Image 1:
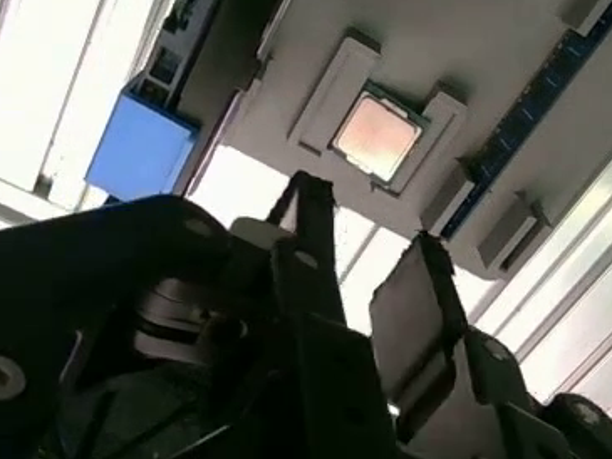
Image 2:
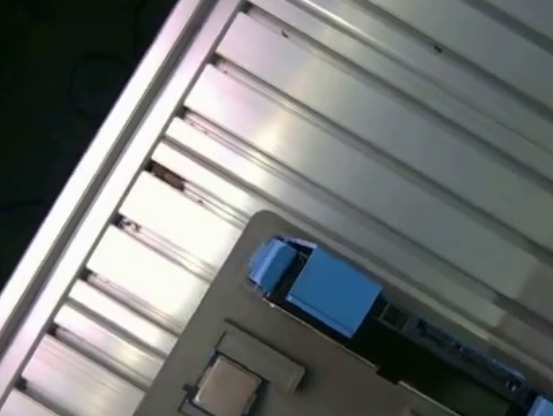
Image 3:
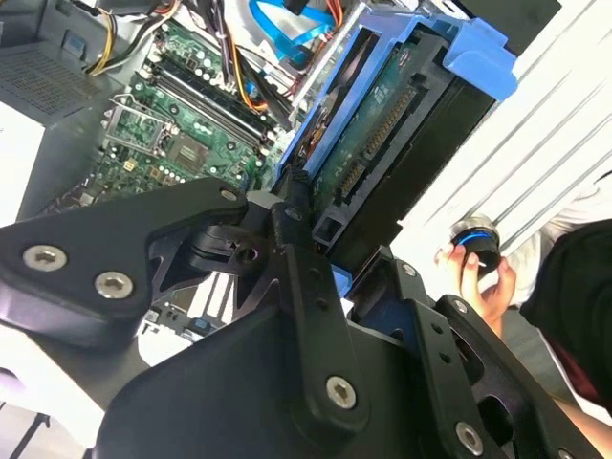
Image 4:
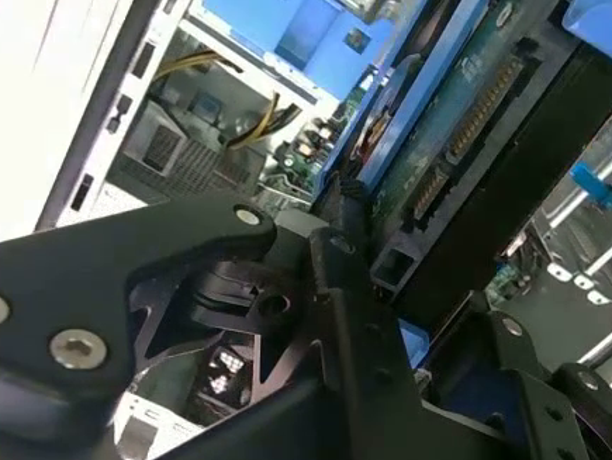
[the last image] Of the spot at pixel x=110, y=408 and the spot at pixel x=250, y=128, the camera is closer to the spot at pixel x=110, y=408.
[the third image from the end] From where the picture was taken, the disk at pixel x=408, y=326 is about 181mm away.
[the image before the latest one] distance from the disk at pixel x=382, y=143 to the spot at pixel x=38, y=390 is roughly 99mm
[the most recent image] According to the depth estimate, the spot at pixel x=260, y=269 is 109mm from the camera.
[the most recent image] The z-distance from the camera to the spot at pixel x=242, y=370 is 461mm.
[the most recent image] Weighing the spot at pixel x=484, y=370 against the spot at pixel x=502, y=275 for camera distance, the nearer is the spot at pixel x=484, y=370.
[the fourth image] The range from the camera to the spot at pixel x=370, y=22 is 269mm.
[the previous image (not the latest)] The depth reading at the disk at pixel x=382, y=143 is 113mm.
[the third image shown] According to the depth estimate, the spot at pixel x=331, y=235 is 127mm from the camera.
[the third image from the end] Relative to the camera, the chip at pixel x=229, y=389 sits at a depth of 312mm.
